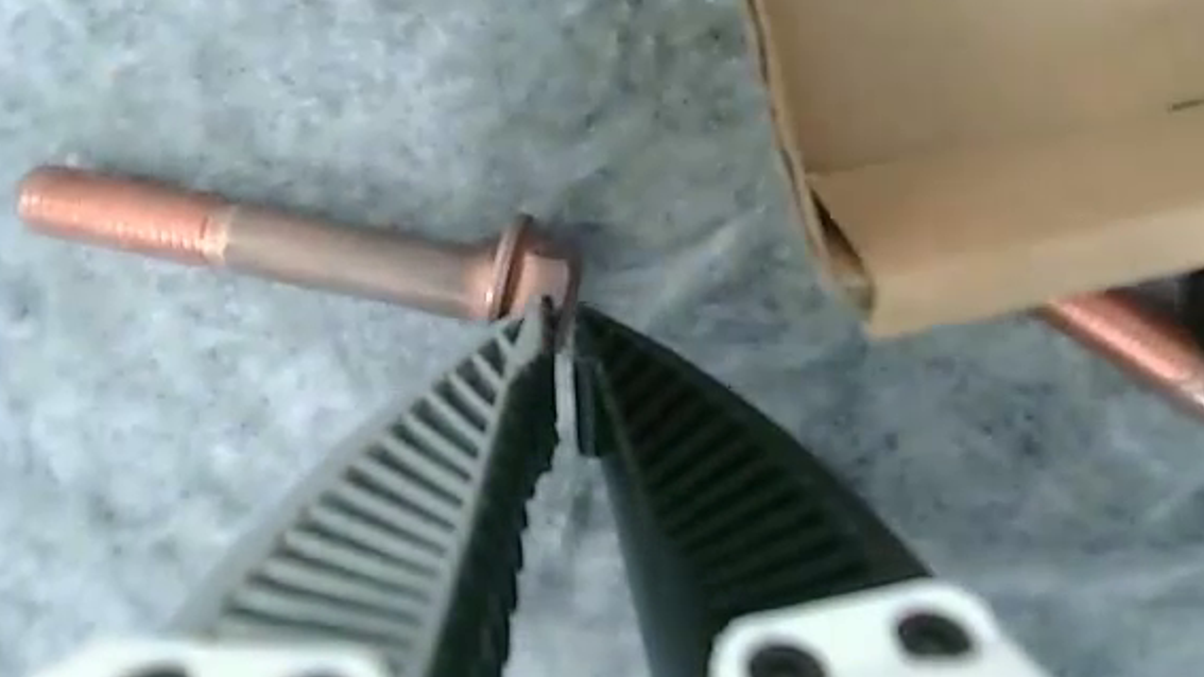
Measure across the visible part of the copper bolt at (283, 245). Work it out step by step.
True span ≈ 7.8 cm
Opposite edges: (23, 217), (576, 277)
Span in pixels = √((576 − 23)² + (277 − 217)²) = 556 px
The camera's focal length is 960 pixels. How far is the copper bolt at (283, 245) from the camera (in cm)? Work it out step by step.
Depth = focal length × true span ÷ span in pixels = 960 × 7.8 ÷ 556 = 13.5 cm
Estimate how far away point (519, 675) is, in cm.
14.7
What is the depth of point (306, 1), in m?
0.138
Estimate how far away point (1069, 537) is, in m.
0.147
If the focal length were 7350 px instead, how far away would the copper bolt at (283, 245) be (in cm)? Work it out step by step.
Depth = focal length × true span ÷ span in pixels = 7350 × 7.8 ÷ 556 = 103.1 cm
